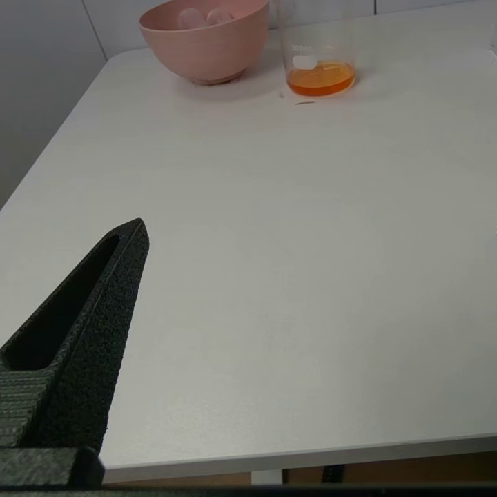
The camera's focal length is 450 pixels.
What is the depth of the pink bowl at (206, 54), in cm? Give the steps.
Actual span ~ 12.7 cm
Opposite edges: (147, 42), (265, 42)
Span in pixels = 265 - 147 = 118 px
Distance from the camera = focal length * actual span / span in pixels = 450 * 12.7 / 118 = 48.4 cm
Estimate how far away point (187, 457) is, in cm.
21.8
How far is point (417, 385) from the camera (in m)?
0.228
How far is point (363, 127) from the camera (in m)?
0.405
